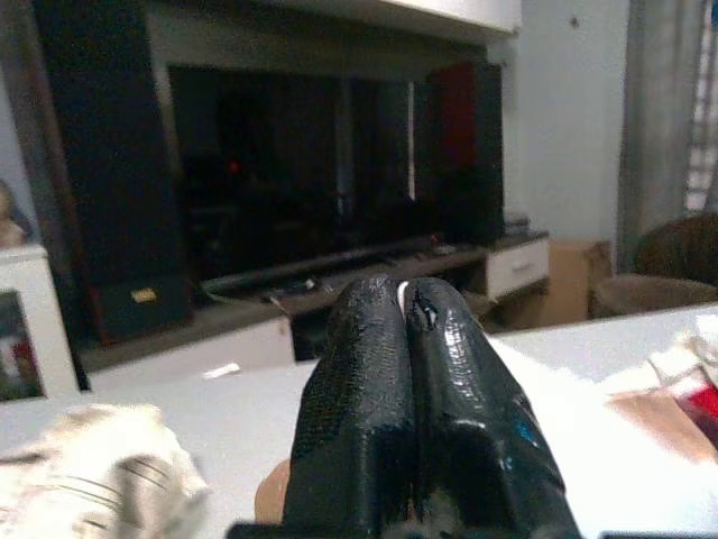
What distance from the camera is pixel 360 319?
2.95 inches

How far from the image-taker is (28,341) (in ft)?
3.26

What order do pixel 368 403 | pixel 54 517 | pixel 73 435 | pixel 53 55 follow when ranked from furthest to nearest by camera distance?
pixel 53 55, pixel 73 435, pixel 54 517, pixel 368 403

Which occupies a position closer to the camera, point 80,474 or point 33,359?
point 80,474

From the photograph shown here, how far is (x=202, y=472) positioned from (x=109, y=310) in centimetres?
77.0

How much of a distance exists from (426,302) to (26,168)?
1.41 meters

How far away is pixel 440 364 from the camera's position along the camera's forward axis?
0.07 metres

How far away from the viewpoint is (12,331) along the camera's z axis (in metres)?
0.99

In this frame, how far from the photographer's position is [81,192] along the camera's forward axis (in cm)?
100.3

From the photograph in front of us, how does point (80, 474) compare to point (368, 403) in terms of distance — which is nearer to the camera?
point (368, 403)

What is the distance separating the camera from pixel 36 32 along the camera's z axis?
934mm

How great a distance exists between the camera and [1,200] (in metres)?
1.08

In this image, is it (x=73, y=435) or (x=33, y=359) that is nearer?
(x=73, y=435)

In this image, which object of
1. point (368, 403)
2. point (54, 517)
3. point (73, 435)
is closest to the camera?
point (368, 403)

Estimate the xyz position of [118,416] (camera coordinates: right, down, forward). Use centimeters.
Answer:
(-19.3, 11.7, 35.9)

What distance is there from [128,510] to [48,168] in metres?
1.02

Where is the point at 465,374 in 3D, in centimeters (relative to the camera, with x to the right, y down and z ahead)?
(1.5, 1.5, 6.4)

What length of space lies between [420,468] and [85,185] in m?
1.15

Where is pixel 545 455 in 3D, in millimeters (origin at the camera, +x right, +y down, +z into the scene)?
(25, 25, 60)

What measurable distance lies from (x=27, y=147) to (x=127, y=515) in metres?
1.16

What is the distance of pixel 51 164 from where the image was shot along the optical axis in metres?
1.04

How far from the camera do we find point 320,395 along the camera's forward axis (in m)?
0.06

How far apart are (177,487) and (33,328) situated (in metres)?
0.78
